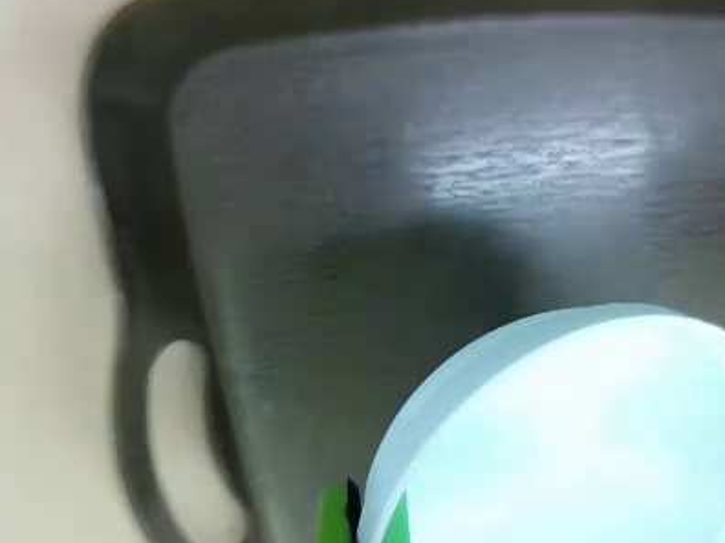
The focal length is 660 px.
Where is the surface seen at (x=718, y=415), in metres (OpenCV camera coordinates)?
(0.088, 0.035, 0.145)

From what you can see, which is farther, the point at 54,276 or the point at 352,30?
the point at 54,276

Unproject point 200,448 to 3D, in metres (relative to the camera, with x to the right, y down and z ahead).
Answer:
(-0.057, 0.060, 0.220)

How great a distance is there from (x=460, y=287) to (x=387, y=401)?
0.046 metres

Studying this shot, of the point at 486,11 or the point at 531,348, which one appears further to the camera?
the point at 486,11

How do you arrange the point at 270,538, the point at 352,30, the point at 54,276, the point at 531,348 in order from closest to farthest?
the point at 531,348, the point at 352,30, the point at 54,276, the point at 270,538

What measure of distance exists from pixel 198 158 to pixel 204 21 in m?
0.042

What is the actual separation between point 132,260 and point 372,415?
9.6 centimetres

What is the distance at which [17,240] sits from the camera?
0.206 metres

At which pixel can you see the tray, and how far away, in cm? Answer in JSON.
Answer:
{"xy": [482, 181], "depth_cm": 20.5}

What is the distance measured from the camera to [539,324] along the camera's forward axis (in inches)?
5.04

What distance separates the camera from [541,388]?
0.150 meters

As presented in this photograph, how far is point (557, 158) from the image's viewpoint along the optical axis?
0.205 m

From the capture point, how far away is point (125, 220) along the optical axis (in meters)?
0.185

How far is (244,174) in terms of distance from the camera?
0.658 feet

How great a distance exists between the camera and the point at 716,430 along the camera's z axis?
147 millimetres

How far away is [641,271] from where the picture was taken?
8.54 inches

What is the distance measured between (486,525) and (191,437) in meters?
0.107
